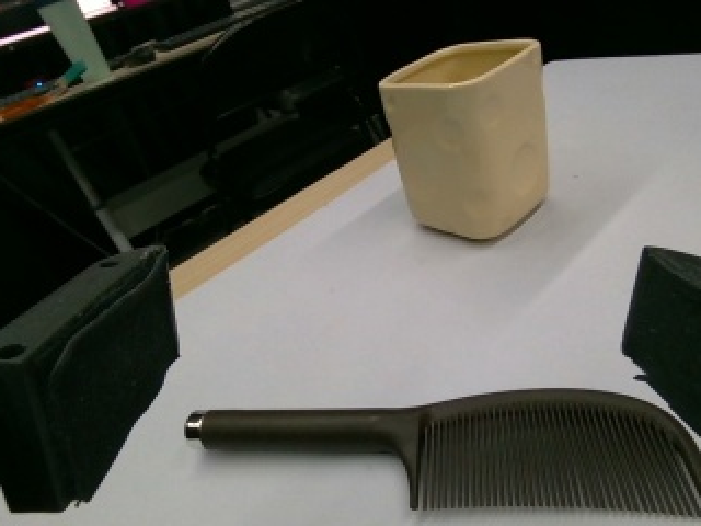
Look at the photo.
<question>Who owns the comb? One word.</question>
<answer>Unknown</answer>
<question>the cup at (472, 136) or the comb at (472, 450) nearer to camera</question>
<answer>The comb.</answer>
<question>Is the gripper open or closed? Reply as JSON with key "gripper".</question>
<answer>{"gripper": "open"}</answer>
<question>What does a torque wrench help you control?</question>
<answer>It helps you control how tightly a bolt or nut is fastened.</answer>
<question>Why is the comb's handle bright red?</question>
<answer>The comb's handle isn't red; it's dark, with a shiny silver tip.</answer>
